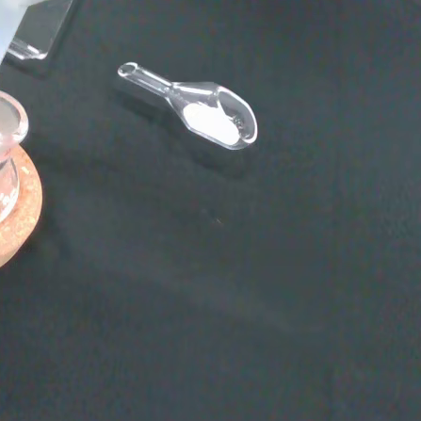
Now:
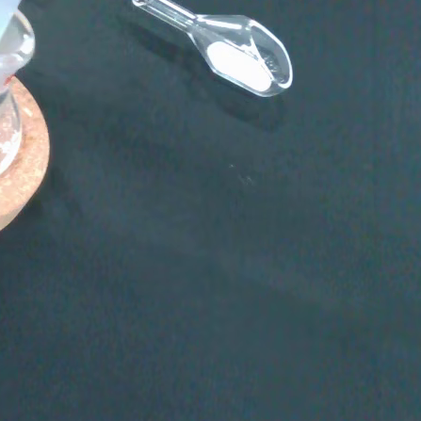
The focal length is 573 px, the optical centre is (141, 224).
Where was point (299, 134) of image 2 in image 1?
[266, 181]
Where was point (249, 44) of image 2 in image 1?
[216, 106]
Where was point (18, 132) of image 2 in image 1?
[16, 188]
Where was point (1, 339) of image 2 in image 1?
out of view
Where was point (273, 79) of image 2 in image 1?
[240, 135]
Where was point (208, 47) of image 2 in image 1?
[183, 109]
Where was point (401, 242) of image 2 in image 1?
[358, 277]
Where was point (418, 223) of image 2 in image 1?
[375, 260]
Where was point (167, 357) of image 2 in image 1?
[141, 375]
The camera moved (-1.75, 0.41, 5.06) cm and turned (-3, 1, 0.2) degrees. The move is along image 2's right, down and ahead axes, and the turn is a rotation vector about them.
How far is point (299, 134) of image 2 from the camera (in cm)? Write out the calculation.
In image 1: (266, 181)
Lens distortion: small
Corrected for the turn = (266, 181) rotated by (3, -1, -0.2) degrees = (256, 150)
Parallax in x = 256 - 299 = -43 px
Pixels from centre = 256 - 141 = 115 px
Depth = (focal length × move right - pixels from centre × move ahead) / parallax = (573 × (-1.75) - 115 × 5.06) / (-43) = (-1002.75 - 581.9) / (-43) = -1584.65 / (-43) = 36.9 cm
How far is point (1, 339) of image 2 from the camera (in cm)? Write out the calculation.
In image 1: out of view, so can't triangulate
Depth by eye ≈ 23.8 cm
